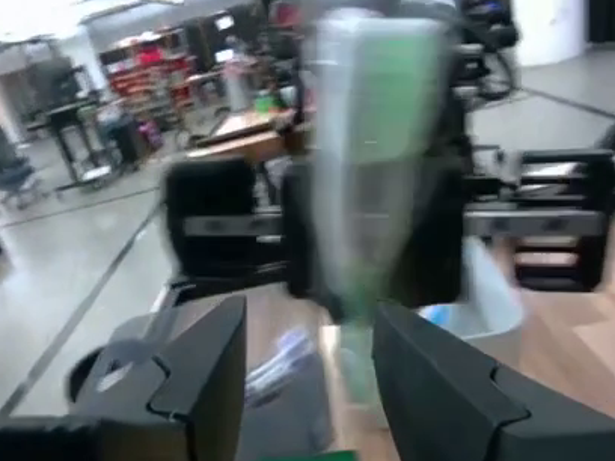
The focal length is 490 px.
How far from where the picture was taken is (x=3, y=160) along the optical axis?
4772 millimetres

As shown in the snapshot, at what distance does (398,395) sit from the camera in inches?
3.55

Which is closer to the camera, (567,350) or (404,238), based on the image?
(404,238)

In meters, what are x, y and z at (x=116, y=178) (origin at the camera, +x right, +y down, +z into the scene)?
(-2.158, -0.588, 5.379)

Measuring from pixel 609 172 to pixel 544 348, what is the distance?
28.2cm

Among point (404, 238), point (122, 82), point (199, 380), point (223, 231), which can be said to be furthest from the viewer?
point (122, 82)

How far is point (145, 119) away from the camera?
5129 millimetres

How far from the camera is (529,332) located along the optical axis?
456mm

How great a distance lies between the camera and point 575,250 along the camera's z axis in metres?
0.21

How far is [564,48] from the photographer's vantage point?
4917 mm

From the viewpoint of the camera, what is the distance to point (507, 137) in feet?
11.49

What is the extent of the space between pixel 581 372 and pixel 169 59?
5223 mm

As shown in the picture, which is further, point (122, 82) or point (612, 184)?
point (122, 82)

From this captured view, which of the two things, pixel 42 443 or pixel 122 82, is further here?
pixel 122 82

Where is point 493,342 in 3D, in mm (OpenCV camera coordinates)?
(125, 76, 336)

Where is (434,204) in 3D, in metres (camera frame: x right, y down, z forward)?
(0.048, -0.010, 0.190)

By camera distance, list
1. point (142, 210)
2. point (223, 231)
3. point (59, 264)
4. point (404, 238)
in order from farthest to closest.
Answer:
point (142, 210), point (59, 264), point (223, 231), point (404, 238)

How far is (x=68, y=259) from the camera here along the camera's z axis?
3675 millimetres

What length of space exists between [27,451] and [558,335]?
484mm

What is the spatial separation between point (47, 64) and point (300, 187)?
217.45 inches

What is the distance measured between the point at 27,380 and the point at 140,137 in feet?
11.37

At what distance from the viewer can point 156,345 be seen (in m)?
0.53

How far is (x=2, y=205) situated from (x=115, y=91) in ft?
5.51
